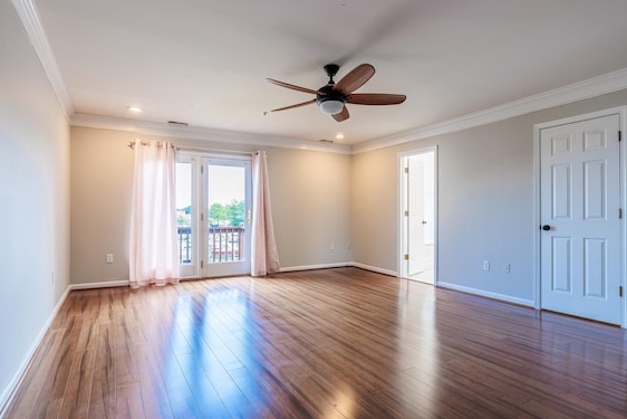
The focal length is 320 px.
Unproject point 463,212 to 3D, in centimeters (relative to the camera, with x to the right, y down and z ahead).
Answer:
(220, 5, 476)

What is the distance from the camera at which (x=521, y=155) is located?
4096 mm

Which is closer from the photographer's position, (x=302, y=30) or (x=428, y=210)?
(x=302, y=30)

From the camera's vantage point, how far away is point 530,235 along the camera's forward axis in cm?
401

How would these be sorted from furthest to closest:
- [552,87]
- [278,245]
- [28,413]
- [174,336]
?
[278,245]
[552,87]
[174,336]
[28,413]

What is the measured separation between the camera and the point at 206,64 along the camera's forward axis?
304 cm

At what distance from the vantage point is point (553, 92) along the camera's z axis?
3.72 meters

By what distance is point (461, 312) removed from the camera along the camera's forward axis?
3765 mm

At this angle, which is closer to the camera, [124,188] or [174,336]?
[174,336]

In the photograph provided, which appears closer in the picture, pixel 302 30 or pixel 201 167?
pixel 302 30

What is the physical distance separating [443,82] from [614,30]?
1.31 m

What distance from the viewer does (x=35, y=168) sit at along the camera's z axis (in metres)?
2.63

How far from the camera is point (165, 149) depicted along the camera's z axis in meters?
5.05

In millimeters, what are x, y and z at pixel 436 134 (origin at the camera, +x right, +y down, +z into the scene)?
(1943, -1179, 5122)

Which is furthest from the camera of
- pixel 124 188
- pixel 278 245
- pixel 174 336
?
pixel 278 245

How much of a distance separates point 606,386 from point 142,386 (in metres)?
3.07

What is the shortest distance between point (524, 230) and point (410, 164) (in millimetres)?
2243

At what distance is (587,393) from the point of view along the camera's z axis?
207 centimetres

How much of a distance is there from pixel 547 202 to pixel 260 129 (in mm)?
4182

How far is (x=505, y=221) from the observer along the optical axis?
425 centimetres

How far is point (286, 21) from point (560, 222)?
3691 millimetres

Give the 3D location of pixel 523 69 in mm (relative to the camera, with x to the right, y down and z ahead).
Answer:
(2043, -1355, 3168)

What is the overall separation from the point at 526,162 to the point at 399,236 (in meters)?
2.28
